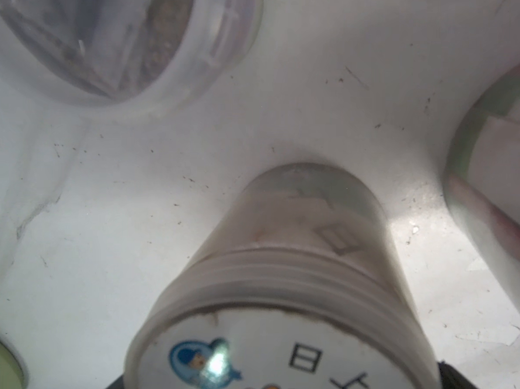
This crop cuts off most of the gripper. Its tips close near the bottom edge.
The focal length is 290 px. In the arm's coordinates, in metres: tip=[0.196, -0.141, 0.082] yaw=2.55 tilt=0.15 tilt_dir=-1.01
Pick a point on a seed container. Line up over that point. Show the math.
Seed container: at (280, 386)
Going straight down, the gripper lands at: (312, 262)
Offset right in the image ~ 0.000 m
Offset up in the image ~ 0.023 m, ignoring height (the point only appears below the landing spot because of the viewpoint)
Image right, in the arm's axes = (cos(yaw), sin(yaw)) = (cos(2.55), sin(2.55)) = (-0.830, 0.558)
Image up, in the arm's axes = (-sin(yaw), cos(yaw)) = (-0.558, -0.830)
Move = offset right * image right + offset up * image up = 0.000 * (-0.830, 0.558) + 0.023 * (-0.558, -0.830) = (-0.013, -0.019) m
New position = tip + move = (0.196, -0.141) + (-0.013, -0.019) = (0.183, -0.160) m
Length of the move = sqrt((-0.013)**2 + (-0.019)**2) = 0.023 m
Already lined up (within 0.02 m)? 0.023 >= 0.02, so no
